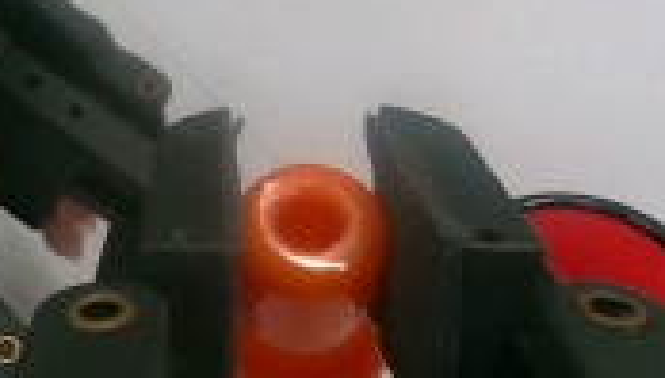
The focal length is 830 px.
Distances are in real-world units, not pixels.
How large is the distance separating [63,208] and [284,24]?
0.681ft

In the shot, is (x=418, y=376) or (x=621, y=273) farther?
(x=621, y=273)

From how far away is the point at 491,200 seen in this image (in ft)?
0.261

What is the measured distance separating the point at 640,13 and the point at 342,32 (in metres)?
0.123

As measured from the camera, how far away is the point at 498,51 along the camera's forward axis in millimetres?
340

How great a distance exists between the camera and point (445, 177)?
0.273 feet

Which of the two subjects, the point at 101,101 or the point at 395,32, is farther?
the point at 395,32

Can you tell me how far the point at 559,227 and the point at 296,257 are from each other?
0.580 feet

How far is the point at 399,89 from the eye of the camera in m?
0.325

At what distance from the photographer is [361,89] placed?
326 millimetres

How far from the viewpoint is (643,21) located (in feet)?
1.154

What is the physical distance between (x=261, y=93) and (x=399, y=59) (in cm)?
5.9

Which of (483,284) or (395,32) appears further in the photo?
(395,32)

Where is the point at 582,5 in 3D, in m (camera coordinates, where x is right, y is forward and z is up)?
(0.105, 0.363, 0.078)

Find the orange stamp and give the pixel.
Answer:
[311, 288]

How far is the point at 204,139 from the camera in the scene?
0.089 metres

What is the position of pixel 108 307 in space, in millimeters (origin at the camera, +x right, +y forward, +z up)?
(-18, 65, -9)

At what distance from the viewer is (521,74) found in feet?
1.074
